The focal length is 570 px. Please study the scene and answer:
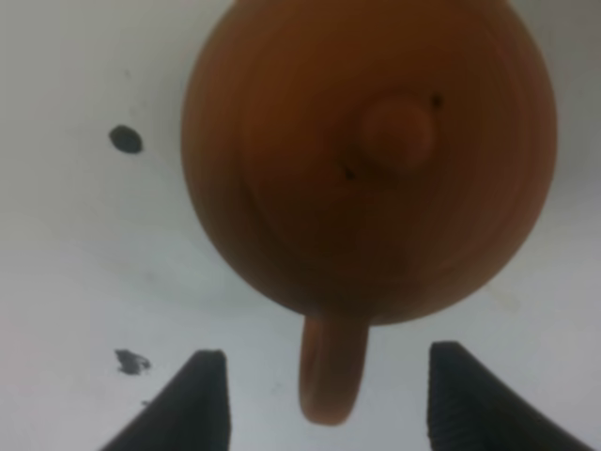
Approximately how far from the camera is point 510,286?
19.6cm

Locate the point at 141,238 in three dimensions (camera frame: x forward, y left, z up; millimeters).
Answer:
(192, 54, -4)

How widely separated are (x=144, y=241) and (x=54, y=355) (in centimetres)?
5.0

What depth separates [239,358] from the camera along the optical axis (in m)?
0.20

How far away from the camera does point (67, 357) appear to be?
0.644ft

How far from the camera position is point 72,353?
0.20m

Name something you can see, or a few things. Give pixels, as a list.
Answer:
- brown teapot (377, 159)

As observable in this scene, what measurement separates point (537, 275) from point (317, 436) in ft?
0.31

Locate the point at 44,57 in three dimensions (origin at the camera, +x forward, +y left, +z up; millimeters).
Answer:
(184, 82, 54)

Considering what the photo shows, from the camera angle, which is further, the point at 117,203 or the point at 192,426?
the point at 117,203

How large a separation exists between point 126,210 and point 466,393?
0.435 ft

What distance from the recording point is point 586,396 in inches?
7.91

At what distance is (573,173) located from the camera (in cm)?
19.2

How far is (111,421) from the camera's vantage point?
199mm

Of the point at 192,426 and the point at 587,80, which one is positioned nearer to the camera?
the point at 192,426

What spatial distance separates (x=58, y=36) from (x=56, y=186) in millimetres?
48

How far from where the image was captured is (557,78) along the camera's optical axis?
0.19 metres
